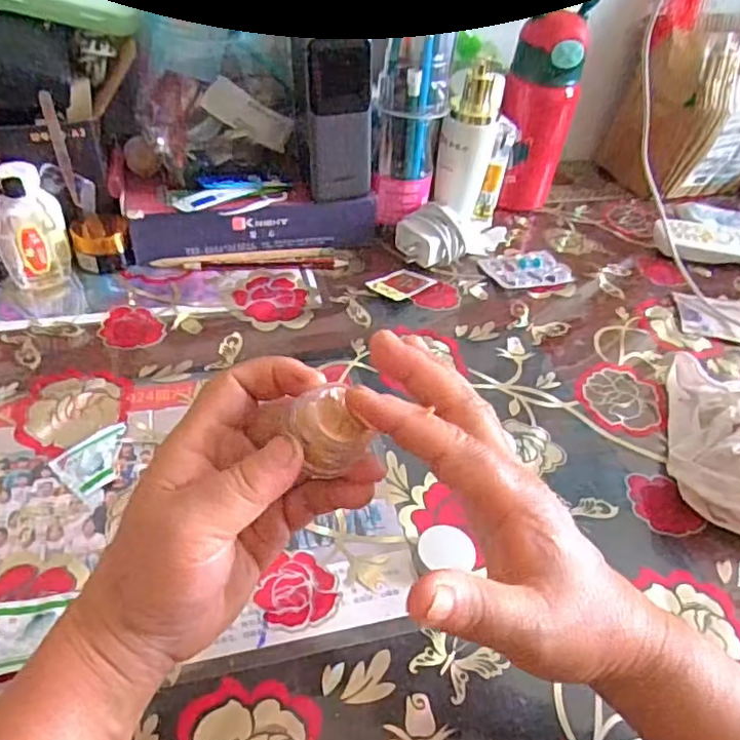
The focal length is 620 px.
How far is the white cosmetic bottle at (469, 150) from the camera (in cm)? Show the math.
Edges: (489, 60), (458, 216)
True size: about 15.0 cm
Apparent size = sqrt((489 - 458)^2 + (216 - 60)^2) = 159 px
Distance = focal length * true size / apparent size = 620 * 15.0 / 159 = 58.5 cm
